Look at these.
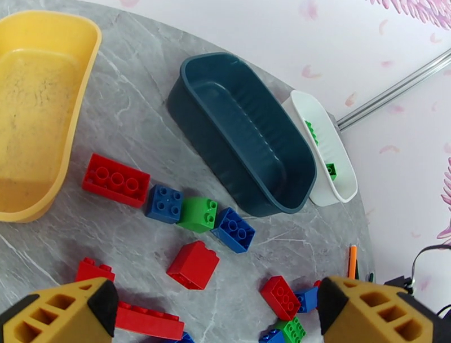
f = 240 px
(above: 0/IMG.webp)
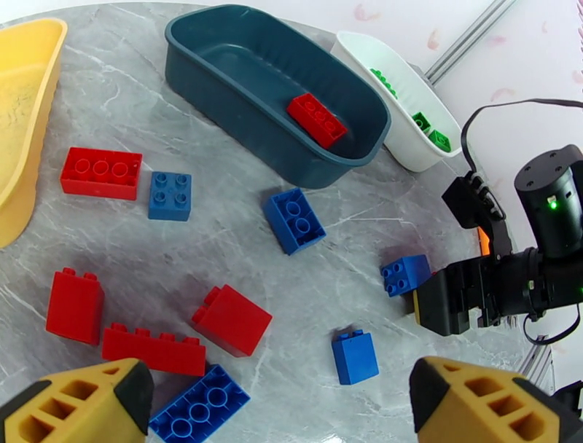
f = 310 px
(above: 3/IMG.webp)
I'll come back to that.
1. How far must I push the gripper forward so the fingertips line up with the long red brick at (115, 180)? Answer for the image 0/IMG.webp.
That'd be 13.2 centimetres.
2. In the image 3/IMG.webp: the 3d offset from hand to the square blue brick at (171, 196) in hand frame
It needs 8.4 centimetres to the left, 0.6 centimetres up and 14.4 centimetres forward.
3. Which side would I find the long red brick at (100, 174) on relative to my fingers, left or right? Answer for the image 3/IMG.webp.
Confirmed: left.
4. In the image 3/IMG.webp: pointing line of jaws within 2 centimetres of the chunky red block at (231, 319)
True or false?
false
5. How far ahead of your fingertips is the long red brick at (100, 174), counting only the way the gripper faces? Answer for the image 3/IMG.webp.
That'd be 13.2 centimetres.
